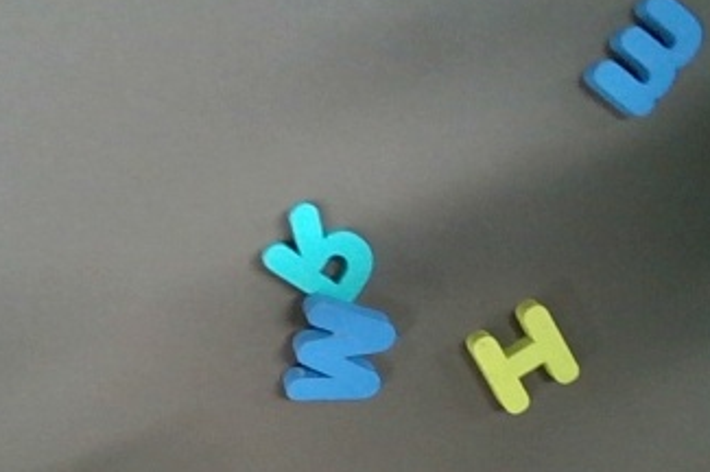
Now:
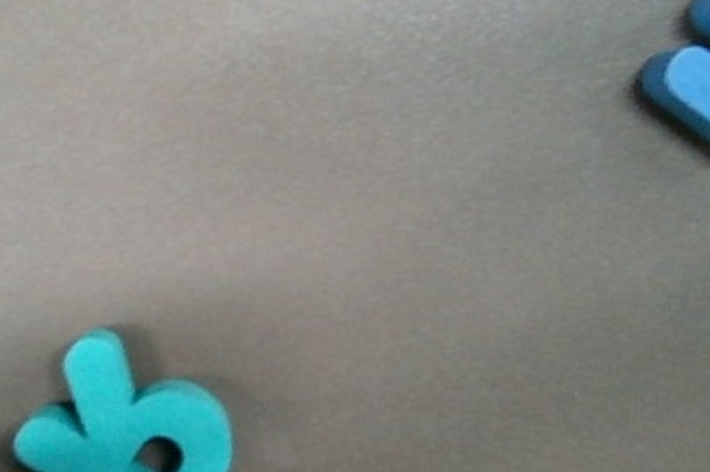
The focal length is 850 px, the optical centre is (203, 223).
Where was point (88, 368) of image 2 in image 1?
[304, 219]
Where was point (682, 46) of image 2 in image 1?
[603, 60]
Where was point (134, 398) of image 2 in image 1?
[324, 236]
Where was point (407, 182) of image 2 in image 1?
[462, 127]
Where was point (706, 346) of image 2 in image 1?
[610, 215]
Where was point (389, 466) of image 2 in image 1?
[448, 275]
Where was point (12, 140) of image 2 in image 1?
[262, 103]
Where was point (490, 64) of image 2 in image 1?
[506, 67]
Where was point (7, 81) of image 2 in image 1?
[261, 72]
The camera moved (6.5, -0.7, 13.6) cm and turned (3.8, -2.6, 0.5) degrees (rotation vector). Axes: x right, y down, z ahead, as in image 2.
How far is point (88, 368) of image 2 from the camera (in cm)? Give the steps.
In image 1: (304, 219)
Lens distortion: small
With the camera's turn undone = (304, 219) rotated by (-3.8, 2.6, -0.5) degrees = (344, 275)
Shift in x = 344 - 88 = 256 px
Pixels from centre = 344 - 203 = 141 px
Depth = (focal length * move right - pixels from centre * move ahead) / shift = (850 * 6.5 - 141 * 13.6) / 256 = (5525 - 1917.6) / 256 = 3607.4 / 256 = 14.1 cm
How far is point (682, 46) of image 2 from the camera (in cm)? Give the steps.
In image 1: (603, 60)
Lens distortion: small
With the camera's turn undone = (603, 60) rotated by (-3.8, 2.6, -0.5) degrees = (645, 111)
Shift in y = 111 - 46 = 65 px
Pixels from centre = 111 - 223 = -112 px
Depth = (focal length * move down - pixels from centre * move ahead) / shift = (850 * (-0.7) - (-112) * 13.6) / 65 = (-595 - (-1523.2)) / 65 = 928.2 / 65 = 14.3 cm
